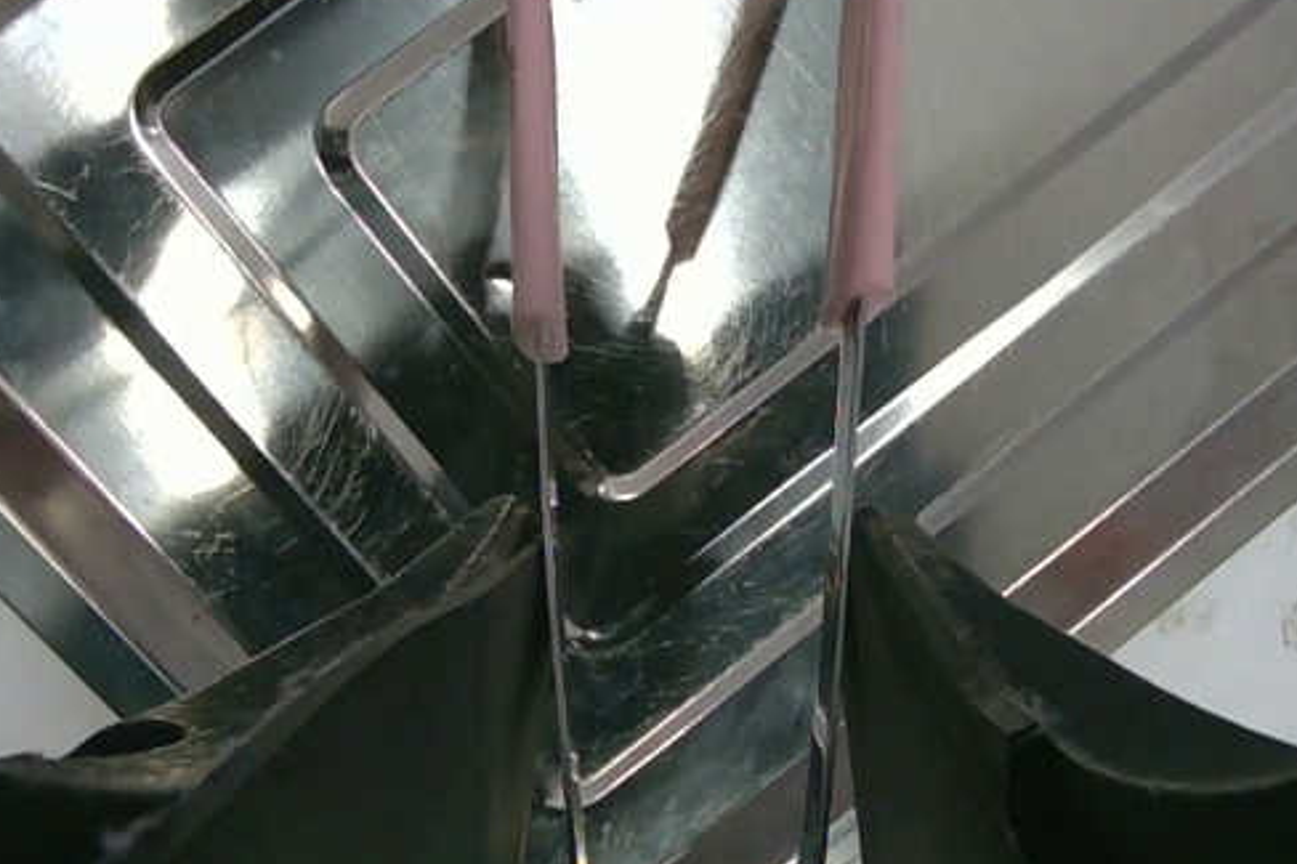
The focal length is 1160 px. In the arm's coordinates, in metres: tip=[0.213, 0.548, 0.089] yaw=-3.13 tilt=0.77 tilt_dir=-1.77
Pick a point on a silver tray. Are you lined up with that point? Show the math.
Silver tray: pixel (46, 94)
Going straight down, the gripper lands at: (622, 434)
Error right in the image ≈ -0.096 m
Error up in the image ≈ 0.060 m
Image right, in the arm's axes = (cos(yaw), sin(yaw)) = (cos(-3.13), sin(-3.13)) = (-1.000, -0.012)
Image up, in the arm's axes = (-sin(yaw), cos(yaw)) = (0.012, -1.000)
Move = error right × image right + error up × image up = -0.096 × (-1.000, -0.012) + 0.060 × (0.012, -1.000) = (0.097, -0.059) m
Target = tip + move = (0.213, 0.548) + (0.097, -0.059) = (0.310, 0.489) m
Distance to move = √(0.097² + (-0.059)²) = 0.114 m
Lined up (within 0.02 m)? 0.114 ≥ 0.02, so no
